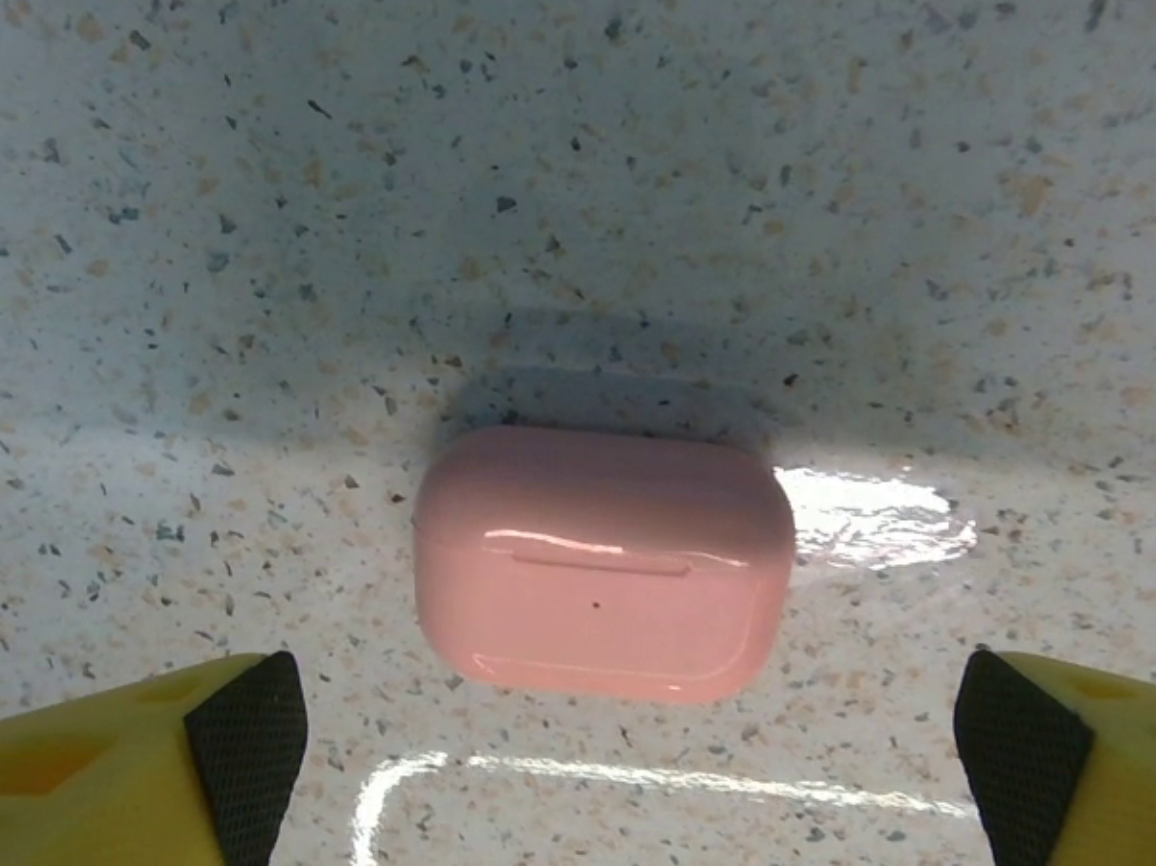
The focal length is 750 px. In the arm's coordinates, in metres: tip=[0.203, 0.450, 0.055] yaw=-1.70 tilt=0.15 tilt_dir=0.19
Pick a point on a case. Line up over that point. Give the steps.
Case: pixel (605, 563)
Where the gripper would land: (634, 586)
Offset right in the image ≈ -0.004 m
Offset up in the image ≈ 0.003 m
Image right, in the arm's axes = (cos(yaw), sin(yaw)) = (cos(-1.70), sin(-1.70)) = (-0.129, -0.992)
Image up, in the arm's axes = (-sin(yaw), cos(yaw)) = (0.992, -0.129)
Move = offset right * image right + offset up * image up = -0.004 * (-0.129, -0.992) + 0.003 * (0.992, -0.129) = (0.003, 0.004) m
Target = tip + move = (0.203, 0.450) + (0.003, 0.004) = (0.206, 0.454) m
Distance to move = sqrt(0.003^2 + 0.004^2) = 0.005 m
Already lined up (within 0.02 m)? 0.005 < 0.02, so yes
